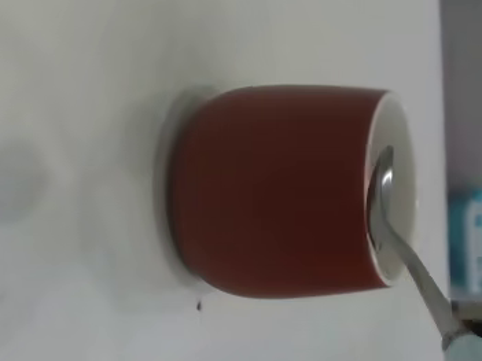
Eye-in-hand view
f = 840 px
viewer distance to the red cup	12.8in
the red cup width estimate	4.4in
